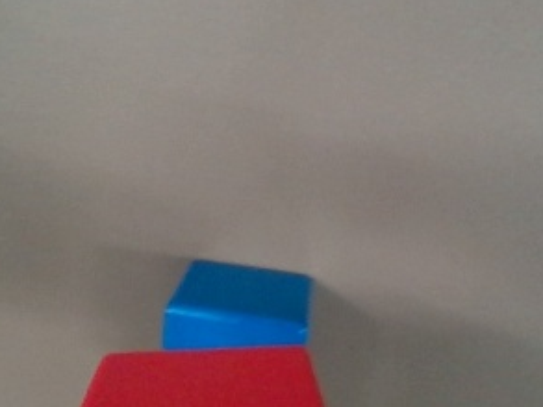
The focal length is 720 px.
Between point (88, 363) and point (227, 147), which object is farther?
point (88, 363)

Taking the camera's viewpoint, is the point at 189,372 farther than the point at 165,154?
No

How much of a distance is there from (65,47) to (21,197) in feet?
0.208

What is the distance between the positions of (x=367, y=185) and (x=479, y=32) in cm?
6.8

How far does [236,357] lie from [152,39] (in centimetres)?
14.4

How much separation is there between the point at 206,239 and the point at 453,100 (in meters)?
0.108

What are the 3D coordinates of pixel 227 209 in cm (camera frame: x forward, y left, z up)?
(28.2, 1.7, -0.3)

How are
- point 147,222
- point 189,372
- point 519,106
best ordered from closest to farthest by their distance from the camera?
point 189,372, point 519,106, point 147,222

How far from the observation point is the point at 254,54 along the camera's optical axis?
265mm

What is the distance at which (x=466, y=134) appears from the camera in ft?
0.875

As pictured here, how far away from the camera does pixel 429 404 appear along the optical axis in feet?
0.976

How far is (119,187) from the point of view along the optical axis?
283 mm

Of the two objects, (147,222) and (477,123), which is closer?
(477,123)

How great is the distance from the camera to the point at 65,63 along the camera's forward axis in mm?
272

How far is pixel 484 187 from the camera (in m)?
0.271

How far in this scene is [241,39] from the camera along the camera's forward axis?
0.264 metres

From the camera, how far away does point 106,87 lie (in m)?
0.273

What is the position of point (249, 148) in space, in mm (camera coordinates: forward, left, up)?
(275, 9, 21)

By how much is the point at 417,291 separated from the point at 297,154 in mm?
73

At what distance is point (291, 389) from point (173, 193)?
0.476 feet

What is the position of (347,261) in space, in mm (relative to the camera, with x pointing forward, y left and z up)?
(283, -30, -23)

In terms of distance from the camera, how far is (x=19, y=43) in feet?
0.889

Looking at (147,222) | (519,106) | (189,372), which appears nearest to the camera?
(189,372)
